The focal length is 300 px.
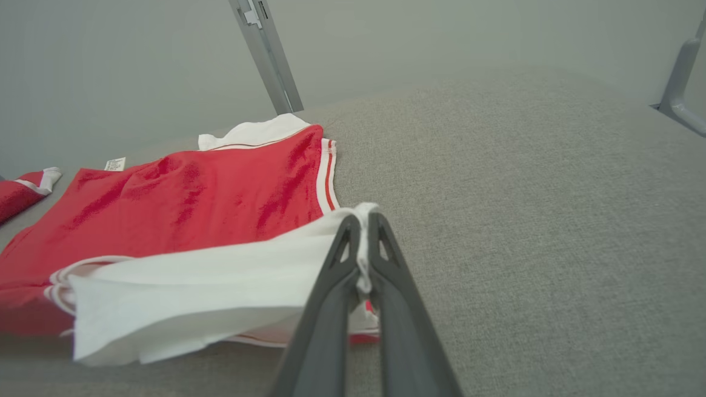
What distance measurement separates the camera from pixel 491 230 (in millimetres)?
208

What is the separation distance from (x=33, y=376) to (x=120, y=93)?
72.3 cm

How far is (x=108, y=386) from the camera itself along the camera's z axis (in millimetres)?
182

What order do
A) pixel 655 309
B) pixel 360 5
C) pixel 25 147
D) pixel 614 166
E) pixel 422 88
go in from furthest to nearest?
pixel 25 147, pixel 360 5, pixel 422 88, pixel 614 166, pixel 655 309

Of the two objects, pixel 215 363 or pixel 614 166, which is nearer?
pixel 215 363

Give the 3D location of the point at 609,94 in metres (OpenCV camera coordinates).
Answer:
(0.281, -0.114, 0.316)

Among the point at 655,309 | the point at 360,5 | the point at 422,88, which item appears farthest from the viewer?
the point at 360,5

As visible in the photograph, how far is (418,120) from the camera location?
0.341m

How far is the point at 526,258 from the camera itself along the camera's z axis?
0.618 ft

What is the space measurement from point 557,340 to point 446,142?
19.4 centimetres

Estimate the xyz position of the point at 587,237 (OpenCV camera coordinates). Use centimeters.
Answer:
(15.3, 2.6, 19.0)

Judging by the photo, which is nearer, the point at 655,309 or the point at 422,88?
the point at 655,309

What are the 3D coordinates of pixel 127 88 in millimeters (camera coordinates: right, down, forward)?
(-546, -267, 706)

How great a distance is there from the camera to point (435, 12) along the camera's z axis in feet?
2.006

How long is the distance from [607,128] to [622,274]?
16.9cm

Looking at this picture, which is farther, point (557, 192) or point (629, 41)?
point (629, 41)

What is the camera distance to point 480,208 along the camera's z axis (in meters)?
0.224

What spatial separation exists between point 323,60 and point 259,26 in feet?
0.497

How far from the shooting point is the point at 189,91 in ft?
2.353

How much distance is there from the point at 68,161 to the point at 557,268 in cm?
115.9

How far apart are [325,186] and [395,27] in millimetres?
520

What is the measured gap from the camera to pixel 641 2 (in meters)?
0.587

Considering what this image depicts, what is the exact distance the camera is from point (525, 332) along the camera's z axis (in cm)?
16.0
